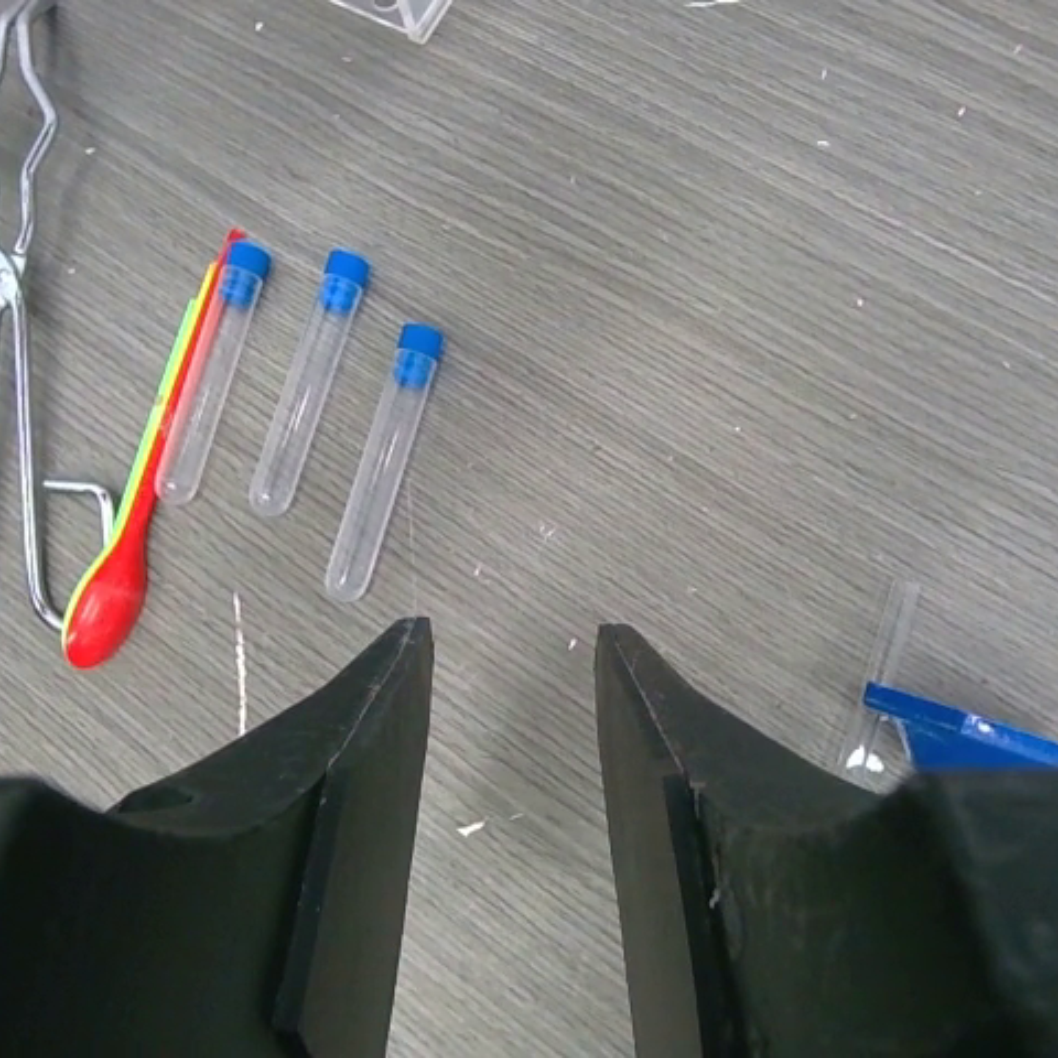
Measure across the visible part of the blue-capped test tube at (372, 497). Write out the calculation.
Physical size ≈ 8.4 cm
Opposite edges: (340, 601), (426, 327)
Apparent size = √((426 − 340)² + (601 − 327)²) = 287 px
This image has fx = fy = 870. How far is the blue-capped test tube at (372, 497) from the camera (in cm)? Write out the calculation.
Depth = focal length × physical size / apparent size = 870 × 8.4 / 287 = 25.5 cm
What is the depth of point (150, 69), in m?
0.301
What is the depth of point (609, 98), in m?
0.278
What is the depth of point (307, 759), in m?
0.086
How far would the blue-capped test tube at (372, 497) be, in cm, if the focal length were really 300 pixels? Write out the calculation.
Depth = focal length × physical size / apparent size = 300 × 8.4 / 287 = 8.8 cm
